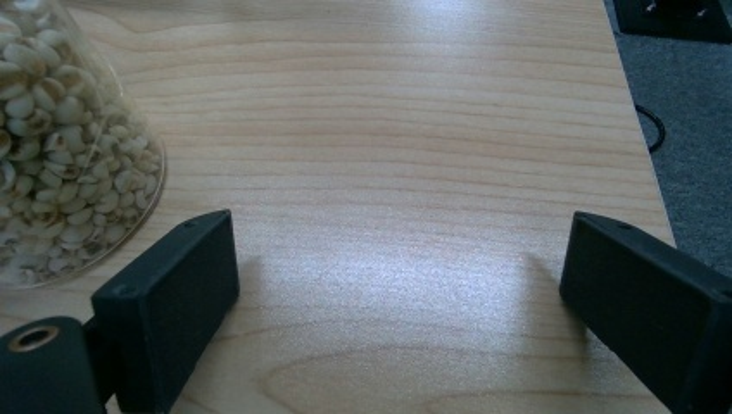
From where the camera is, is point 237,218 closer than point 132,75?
Yes

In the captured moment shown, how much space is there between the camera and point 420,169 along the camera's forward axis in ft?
0.386

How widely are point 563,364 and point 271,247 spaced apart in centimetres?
8.1

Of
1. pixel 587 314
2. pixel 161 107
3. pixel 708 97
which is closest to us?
pixel 587 314

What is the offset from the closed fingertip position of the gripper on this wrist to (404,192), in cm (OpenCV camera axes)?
(0.3, -1.3, 0.1)

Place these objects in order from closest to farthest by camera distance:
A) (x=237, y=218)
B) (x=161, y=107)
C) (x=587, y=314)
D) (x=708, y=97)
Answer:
(x=587, y=314)
(x=237, y=218)
(x=161, y=107)
(x=708, y=97)

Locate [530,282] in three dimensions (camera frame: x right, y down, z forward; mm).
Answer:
(45, 20, 101)

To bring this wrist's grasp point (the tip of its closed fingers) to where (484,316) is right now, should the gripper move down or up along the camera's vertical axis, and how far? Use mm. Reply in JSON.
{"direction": "down", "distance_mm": 20}

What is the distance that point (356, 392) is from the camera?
0.289ft

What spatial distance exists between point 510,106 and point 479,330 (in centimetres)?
7.8

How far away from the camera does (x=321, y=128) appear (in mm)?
126

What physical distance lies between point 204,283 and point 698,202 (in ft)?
3.522

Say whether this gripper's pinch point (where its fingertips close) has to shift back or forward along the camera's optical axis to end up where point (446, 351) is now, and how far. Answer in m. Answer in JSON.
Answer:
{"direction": "back", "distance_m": 0.020}

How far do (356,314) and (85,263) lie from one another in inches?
2.88

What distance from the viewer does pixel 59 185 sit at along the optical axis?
8.3 cm

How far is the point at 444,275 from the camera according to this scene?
0.102 m

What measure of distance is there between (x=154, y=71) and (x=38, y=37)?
6.7 centimetres

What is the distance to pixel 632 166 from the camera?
0.118 meters

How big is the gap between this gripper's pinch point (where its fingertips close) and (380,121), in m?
0.040

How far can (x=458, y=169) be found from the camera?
0.117 meters

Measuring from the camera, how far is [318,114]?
128 mm

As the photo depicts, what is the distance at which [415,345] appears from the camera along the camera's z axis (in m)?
0.093

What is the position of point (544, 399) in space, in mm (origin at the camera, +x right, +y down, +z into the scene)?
(42, 45, 87)

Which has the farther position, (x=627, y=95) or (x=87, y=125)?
(x=627, y=95)

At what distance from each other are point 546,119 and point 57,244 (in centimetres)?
14.6

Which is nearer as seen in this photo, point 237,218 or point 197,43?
point 237,218

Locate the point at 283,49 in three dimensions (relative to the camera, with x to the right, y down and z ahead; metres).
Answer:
(-0.031, -0.061, 0.144)
